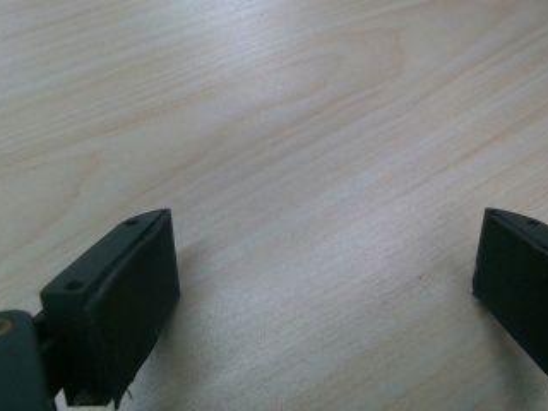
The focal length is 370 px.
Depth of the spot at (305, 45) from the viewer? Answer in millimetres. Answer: It's 151 mm away.
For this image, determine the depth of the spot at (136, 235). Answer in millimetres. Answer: Maybe 77 mm.
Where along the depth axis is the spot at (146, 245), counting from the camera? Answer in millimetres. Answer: 76 mm.
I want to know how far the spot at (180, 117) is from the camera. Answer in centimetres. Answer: That's 13.4 cm.
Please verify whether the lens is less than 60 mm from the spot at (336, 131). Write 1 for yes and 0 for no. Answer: 0
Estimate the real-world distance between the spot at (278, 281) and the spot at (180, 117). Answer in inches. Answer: My estimate is 2.8 in.
